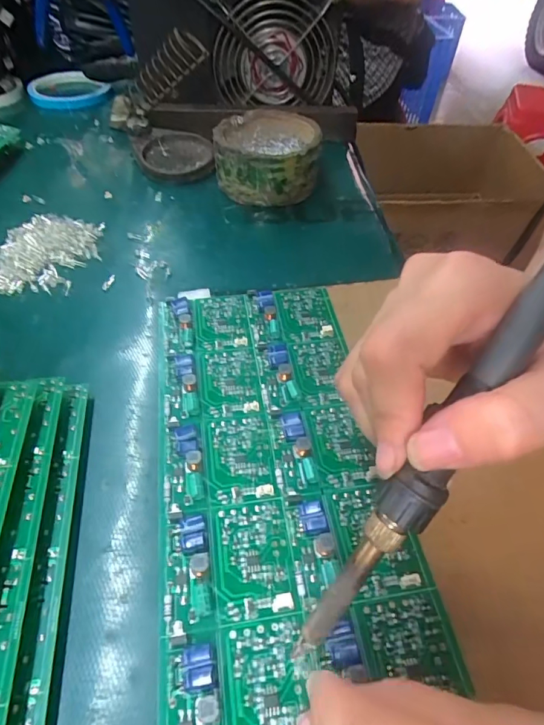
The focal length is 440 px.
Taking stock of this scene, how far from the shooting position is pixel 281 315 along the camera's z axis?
0.270 metres

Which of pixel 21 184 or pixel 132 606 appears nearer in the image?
pixel 132 606

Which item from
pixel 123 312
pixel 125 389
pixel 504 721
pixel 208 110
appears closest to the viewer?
pixel 504 721

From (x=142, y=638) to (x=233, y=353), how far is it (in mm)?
141

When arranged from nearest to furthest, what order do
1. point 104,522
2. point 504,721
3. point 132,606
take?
point 504,721, point 132,606, point 104,522

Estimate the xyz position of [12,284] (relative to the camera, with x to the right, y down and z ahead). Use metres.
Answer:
(-0.171, -0.051, 0.290)

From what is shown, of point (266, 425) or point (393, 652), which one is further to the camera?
point (266, 425)

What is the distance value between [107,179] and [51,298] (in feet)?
0.507

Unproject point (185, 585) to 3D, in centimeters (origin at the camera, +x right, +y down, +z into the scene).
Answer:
(-3.4, 8.7, 17.3)

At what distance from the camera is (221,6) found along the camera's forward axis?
0.358 meters

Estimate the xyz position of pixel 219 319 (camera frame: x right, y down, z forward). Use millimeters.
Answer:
(-32, -26, 268)

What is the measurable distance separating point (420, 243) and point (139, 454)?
0.720 m

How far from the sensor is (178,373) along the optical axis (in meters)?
0.235

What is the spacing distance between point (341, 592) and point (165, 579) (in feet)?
0.229

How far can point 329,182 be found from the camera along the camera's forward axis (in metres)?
0.394

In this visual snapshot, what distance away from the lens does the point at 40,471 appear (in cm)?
19.4

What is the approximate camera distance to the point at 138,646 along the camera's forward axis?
17.0 cm

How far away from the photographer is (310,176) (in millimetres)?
365

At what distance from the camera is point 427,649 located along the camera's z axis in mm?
162

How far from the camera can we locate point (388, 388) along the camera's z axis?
134 millimetres

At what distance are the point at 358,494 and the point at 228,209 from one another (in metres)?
0.261

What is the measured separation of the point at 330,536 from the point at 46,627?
0.372 feet

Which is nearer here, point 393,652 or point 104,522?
point 393,652
